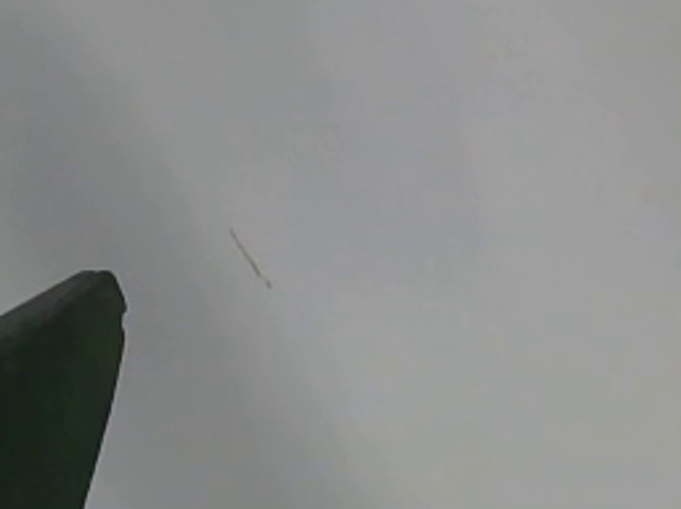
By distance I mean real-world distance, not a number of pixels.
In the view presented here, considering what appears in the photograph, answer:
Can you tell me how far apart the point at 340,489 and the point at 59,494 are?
0.841 ft

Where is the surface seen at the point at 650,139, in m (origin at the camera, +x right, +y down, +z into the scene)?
(0.109, -0.041, 0.349)

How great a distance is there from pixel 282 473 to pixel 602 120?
0.559 ft

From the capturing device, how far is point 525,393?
366 mm

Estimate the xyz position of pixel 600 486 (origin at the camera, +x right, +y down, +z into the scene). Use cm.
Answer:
(9.4, 8.4, 37.0)

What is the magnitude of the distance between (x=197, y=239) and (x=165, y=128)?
41 millimetres

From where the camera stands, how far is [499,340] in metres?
0.364

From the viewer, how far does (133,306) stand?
37.4 centimetres

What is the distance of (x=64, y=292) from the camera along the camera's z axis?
0.445 feet

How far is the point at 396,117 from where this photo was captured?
355 millimetres

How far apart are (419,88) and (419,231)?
0.050 meters

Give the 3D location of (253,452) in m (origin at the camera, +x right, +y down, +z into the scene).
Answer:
(-0.031, 0.070, 0.378)

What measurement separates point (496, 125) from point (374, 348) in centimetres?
9.0

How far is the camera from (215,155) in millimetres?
362

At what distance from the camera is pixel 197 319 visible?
37.2 centimetres

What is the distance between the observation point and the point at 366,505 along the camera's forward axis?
37.7 centimetres

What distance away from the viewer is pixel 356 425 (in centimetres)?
37.3

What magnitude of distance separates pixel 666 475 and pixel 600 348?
0.054 metres
